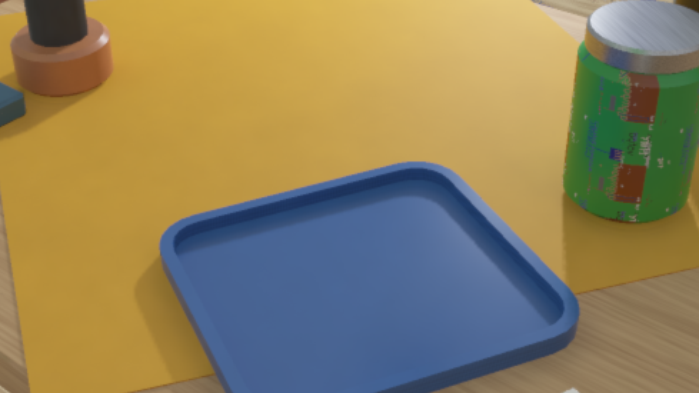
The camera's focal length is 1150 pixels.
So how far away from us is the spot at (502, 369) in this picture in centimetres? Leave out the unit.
59.3
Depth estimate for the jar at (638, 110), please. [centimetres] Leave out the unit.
64.7
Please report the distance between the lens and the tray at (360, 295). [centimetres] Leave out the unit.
63.7
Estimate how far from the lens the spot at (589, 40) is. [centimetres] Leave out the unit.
65.5
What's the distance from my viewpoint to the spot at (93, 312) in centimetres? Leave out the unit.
62.8
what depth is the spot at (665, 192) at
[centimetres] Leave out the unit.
68.0
